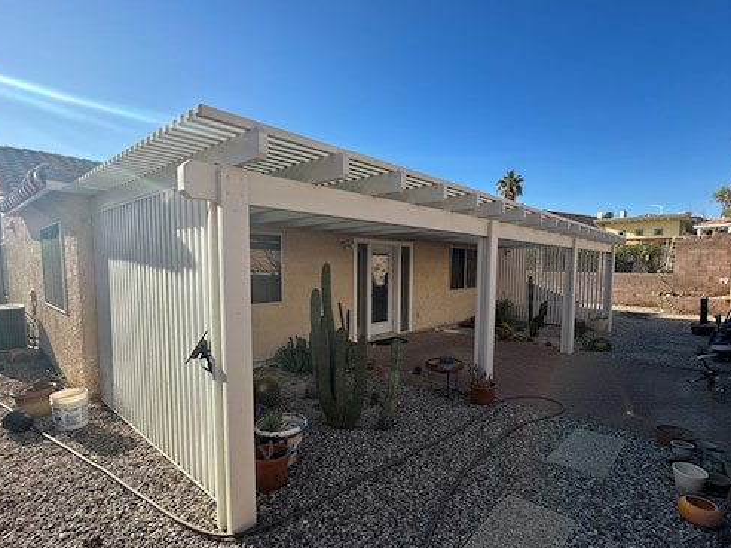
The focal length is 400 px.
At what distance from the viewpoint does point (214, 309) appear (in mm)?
2988

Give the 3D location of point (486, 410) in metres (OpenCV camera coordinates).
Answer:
(1.72, 1.93, 5.45)

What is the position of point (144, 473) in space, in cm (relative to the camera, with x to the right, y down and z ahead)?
(-209, 191, 380)

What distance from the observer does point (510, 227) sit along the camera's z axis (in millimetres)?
6784

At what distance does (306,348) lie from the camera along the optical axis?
24.6 ft

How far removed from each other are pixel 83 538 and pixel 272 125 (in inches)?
127

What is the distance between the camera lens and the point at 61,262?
20.5 ft

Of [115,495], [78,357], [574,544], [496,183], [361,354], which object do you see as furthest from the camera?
[496,183]

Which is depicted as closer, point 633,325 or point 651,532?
point 651,532

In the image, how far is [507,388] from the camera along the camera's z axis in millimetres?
6508

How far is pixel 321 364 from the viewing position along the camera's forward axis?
14.8 ft

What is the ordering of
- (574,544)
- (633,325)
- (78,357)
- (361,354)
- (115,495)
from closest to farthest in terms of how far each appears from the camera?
(574,544), (115,495), (361,354), (78,357), (633,325)

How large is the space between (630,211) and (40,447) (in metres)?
46.2

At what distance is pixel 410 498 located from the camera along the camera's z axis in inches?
132

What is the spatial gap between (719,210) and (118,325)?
41.7 m

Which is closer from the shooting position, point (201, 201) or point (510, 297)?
point (201, 201)

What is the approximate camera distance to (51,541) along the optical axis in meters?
2.87

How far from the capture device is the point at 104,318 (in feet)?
17.7

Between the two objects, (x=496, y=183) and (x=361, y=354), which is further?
(x=496, y=183)

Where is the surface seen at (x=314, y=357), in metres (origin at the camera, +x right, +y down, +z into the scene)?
(-0.56, 0.94, 4.48)

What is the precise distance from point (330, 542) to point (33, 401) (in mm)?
4629

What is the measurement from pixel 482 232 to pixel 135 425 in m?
5.25

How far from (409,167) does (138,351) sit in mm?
3524
